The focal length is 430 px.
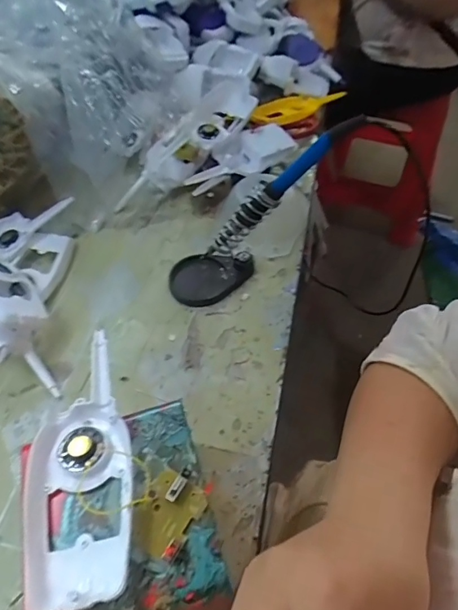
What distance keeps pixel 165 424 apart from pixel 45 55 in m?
0.411

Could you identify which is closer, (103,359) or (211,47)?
(103,359)

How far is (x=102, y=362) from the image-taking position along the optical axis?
0.304m

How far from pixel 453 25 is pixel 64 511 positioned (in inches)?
46.07

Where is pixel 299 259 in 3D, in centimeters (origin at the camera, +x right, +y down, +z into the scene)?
(8.0, -5.2, 49.1)

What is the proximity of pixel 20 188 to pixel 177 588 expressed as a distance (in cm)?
50.0

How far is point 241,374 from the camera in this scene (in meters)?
0.406

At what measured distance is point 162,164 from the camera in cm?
53.6

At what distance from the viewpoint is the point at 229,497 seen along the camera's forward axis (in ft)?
1.125

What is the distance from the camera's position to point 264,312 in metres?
0.451

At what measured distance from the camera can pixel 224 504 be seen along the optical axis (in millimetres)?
340

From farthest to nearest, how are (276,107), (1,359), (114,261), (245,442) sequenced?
1. (276,107)
2. (114,261)
3. (1,359)
4. (245,442)

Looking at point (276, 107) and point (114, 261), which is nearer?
point (114, 261)

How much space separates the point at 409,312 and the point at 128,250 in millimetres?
318

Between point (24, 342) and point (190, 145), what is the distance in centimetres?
30.6

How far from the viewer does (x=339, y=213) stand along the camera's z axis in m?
1.364

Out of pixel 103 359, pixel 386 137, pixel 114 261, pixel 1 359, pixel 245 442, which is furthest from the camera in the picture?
pixel 386 137

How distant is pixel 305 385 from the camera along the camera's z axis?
39.01 inches

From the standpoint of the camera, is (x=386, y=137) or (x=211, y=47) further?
(x=386, y=137)

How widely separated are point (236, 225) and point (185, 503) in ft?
0.840

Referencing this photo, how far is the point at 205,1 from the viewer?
0.744 meters

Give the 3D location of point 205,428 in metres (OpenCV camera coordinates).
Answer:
(-0.020, 0.108, 0.378)

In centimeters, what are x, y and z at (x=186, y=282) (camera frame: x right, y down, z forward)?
(-4.5, -2.5, 46.9)
